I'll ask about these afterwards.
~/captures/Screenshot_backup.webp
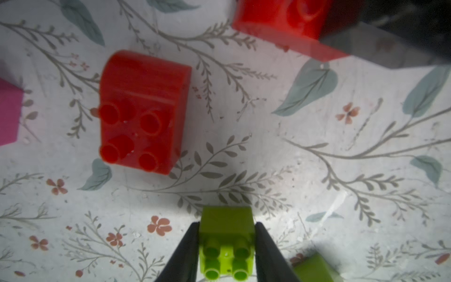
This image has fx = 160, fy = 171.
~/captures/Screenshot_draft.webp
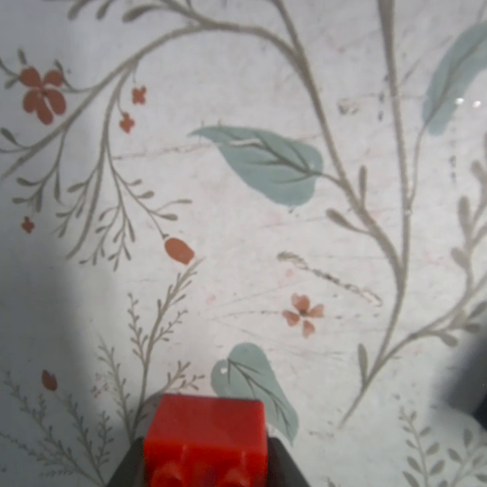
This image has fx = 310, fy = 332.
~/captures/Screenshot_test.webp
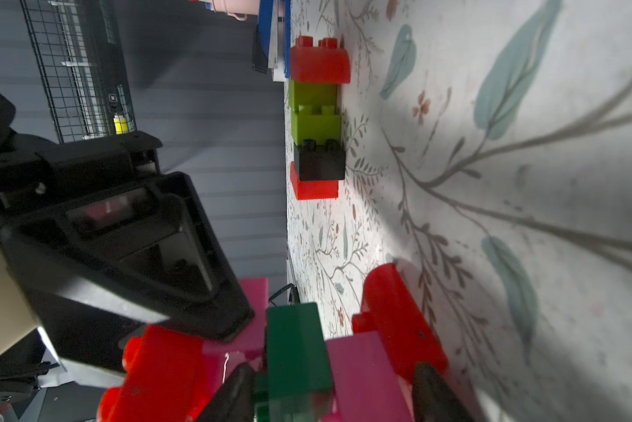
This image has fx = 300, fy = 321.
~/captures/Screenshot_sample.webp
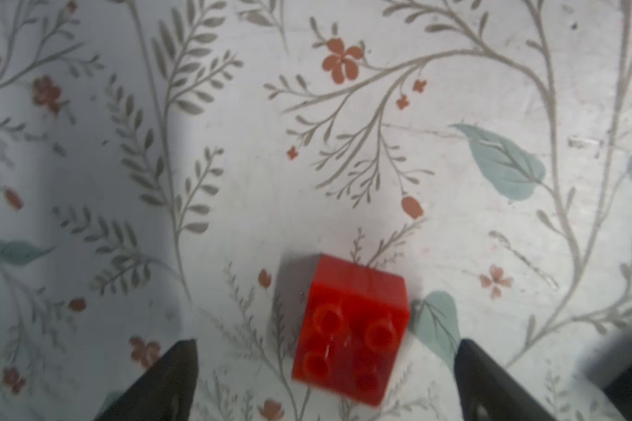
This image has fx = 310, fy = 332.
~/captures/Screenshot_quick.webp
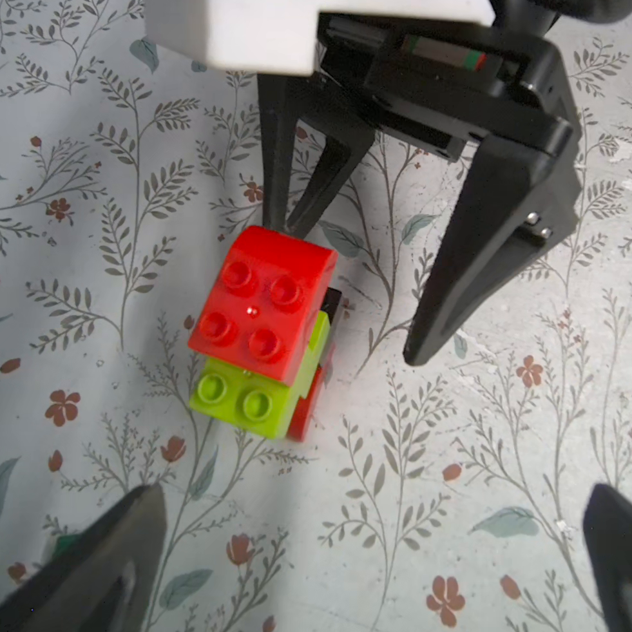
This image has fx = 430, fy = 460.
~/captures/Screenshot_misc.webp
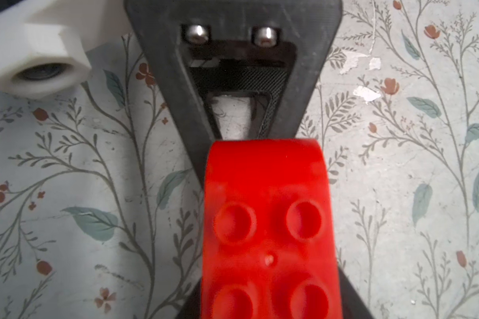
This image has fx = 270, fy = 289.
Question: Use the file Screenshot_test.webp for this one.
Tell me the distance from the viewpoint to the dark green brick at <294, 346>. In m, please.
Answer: 0.101

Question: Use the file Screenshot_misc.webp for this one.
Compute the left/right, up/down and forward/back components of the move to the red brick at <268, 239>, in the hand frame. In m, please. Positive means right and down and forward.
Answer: (-0.001, -0.036, -0.016)

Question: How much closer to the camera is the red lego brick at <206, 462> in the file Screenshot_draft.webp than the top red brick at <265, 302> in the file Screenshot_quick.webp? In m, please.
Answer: 0.057

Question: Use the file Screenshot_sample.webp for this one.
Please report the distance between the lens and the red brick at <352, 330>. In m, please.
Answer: 0.096

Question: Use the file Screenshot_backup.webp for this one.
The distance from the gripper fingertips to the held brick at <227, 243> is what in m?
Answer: 0.011

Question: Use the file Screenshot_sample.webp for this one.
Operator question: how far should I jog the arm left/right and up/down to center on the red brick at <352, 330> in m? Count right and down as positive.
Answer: (0.009, -0.006)

